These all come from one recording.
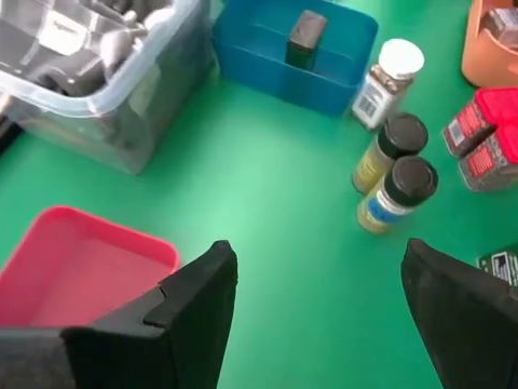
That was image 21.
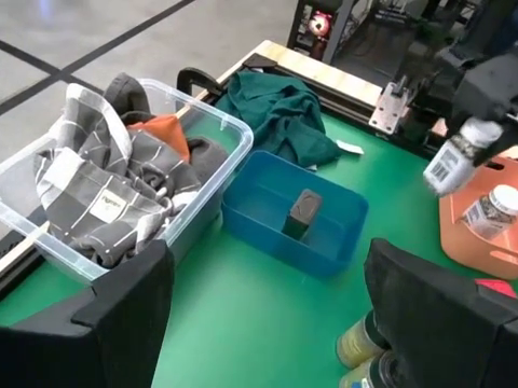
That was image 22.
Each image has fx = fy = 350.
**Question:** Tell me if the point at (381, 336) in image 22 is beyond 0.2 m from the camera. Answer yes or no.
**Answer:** yes

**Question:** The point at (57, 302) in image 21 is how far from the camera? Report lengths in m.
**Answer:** Roughly 0.342 m.

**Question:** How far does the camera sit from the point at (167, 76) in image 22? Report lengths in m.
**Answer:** Looks like 2.178 m.

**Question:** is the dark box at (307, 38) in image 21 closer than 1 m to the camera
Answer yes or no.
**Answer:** yes

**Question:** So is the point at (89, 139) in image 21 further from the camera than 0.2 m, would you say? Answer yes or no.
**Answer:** yes

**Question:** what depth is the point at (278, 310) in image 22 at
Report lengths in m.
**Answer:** 0.450 m.

